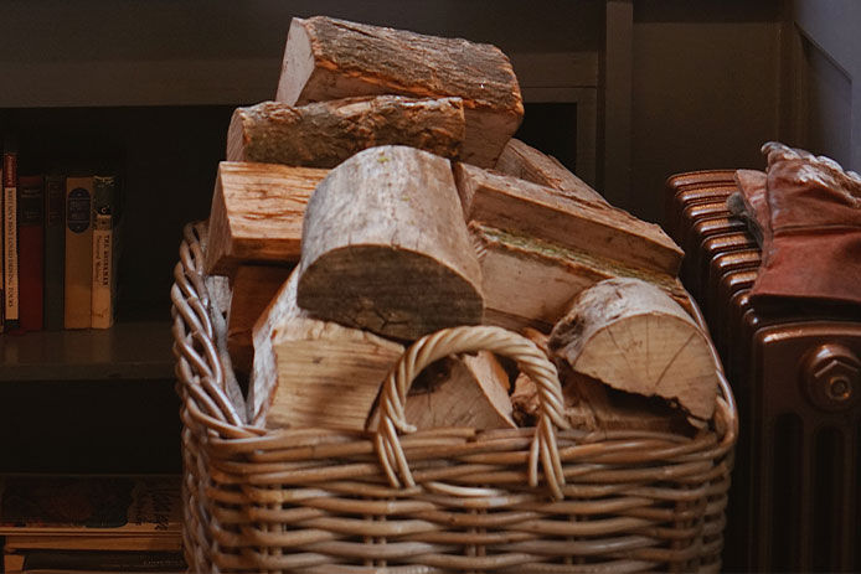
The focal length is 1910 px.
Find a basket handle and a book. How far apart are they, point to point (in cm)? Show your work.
Basket handle: at (459, 346), depth ≈ 156.4 cm
Book: at (31, 251), depth ≈ 234.6 cm
Difference across the image ≈ 52.2 cm
Depth difference = 234.6 - 156.4 = 78.2 cm
Total distance = √(difference across the image² + depth difference²) = √(52.2² + 78.2²) = 94.0 cm
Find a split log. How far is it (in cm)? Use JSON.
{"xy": [405, 73], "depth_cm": 199.5}
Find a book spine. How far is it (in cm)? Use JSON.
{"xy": [55, 251], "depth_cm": 235.3}
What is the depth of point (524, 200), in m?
1.813
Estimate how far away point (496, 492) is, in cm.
160.4
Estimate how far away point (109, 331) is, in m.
2.384
